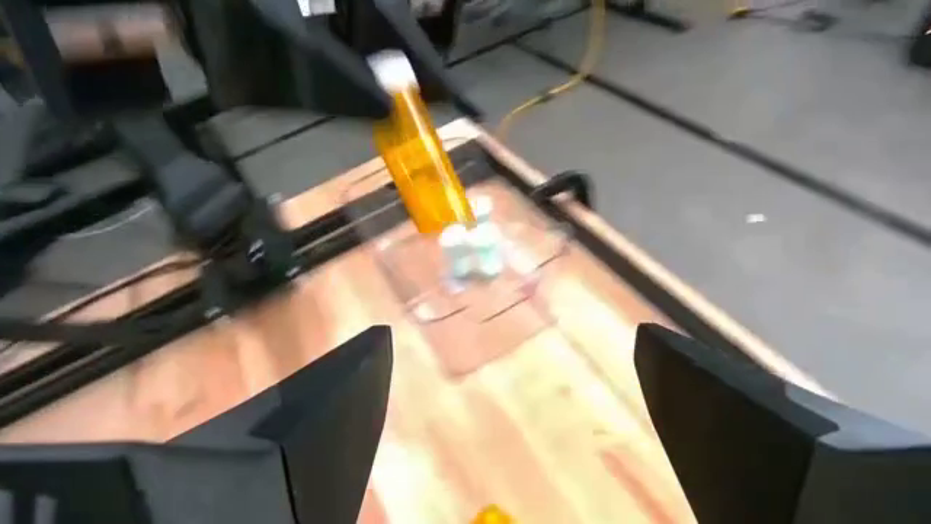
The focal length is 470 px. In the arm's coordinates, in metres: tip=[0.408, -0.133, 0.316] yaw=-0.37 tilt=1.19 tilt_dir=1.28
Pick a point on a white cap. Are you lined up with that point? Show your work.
White cap: at (402, 79)
Where the gripper would land if it went straight down: below the picture
Gap right in the picture ≈ -0.035 m
Gap up in the picture ≈ 0.116 m
Picture right, in the arm's axes = (cos(yaw), sin(yaw)) = (cos(-0.37), sin(-0.37)) = (0.932, -0.362)
Picture up, in the arm's axes = (-sin(yaw), cos(yaw)) = (0.362, 0.932)
Move = gap right * picture right + gap up * picture up = -0.035 * (0.932, -0.362) + 0.116 * (0.362, 0.932) = (0.009, 0.121) m
Goal = tip + move = (0.408, -0.133) + (0.009, 0.121) = (0.417, -0.012) m
Length of the move = sqrt(0.009^2 + 0.121^2) = 0.121 m
Lined up (within 0.02 m)? 0.121 >= 0.02, so no
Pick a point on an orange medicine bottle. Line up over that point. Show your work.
Orange medicine bottle: at (409, 144)
Where the gripper would land if it went straight down: below the picture
Gap right in the picture ≈ -0.037 m
Gap up in the picture ≈ 0.105 m
Picture right, in the arm's axes = (cos(yaw), sin(yaw)) = (cos(-0.37), sin(-0.37)) = (0.932, -0.362)
Picture up, in the arm's axes = (-sin(yaw), cos(yaw)) = (0.362, 0.932)
Move = gap right * picture right + gap up * picture up = -0.037 * (0.932, -0.362) + 0.105 * (0.362, 0.932) = (0.004, 0.111) m
Goal = tip + move = (0.408, -0.133) + (0.004, 0.111) = (0.412, -0.022) m
Length of the move = sqrt(0.004^2 + 0.111^2) = 0.111 m
Already lined up (within 0.02 m)? 0.111 >= 0.02, so no
